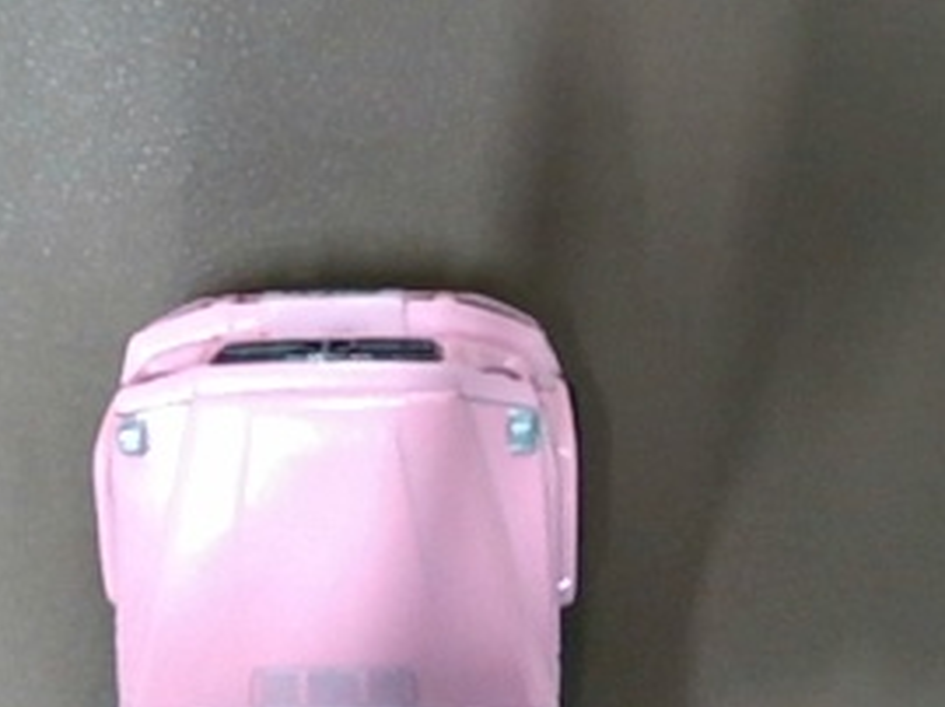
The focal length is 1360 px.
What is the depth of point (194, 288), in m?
0.163
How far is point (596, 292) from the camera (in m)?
0.162
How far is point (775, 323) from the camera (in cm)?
16.2
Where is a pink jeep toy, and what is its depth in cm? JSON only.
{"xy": [330, 474], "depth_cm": 12.9}
